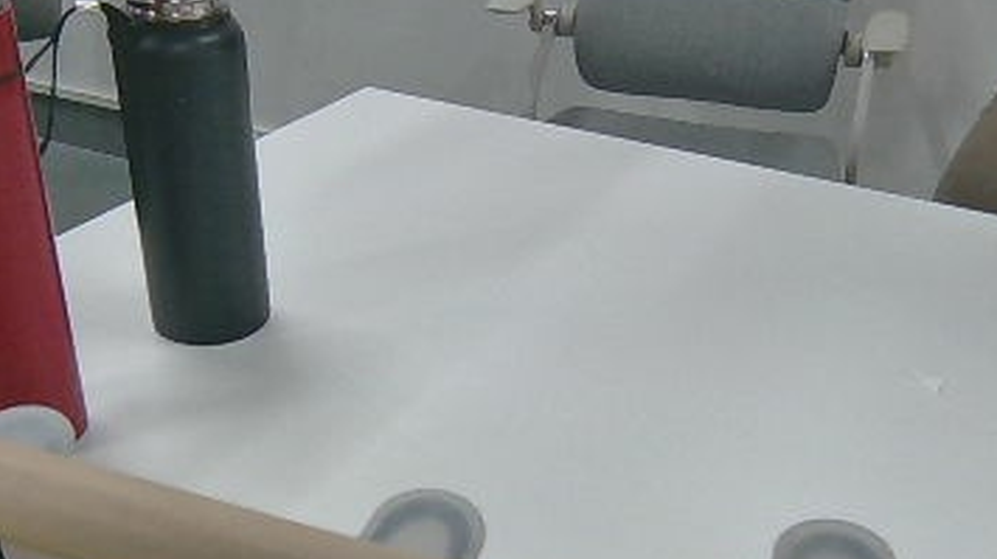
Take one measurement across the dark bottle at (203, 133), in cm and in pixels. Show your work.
Actual size ≈ 6.7 cm
Edge pixels: (128, 145), (250, 126)
Apparent size = √((250 − 128)² + (145 − 126)²) = 123 px
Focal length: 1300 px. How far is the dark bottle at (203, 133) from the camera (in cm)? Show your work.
Depth = focal length × actual size / apparent size = 1300 × 6.7 / 123 = 70.8 cm
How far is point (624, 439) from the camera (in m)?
0.702
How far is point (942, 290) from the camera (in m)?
0.867
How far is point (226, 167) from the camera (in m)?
0.728
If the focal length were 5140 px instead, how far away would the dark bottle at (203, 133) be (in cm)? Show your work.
Depth = focal length × actual size / apparent size = 5140 × 6.7 / 123 = 280.0 cm
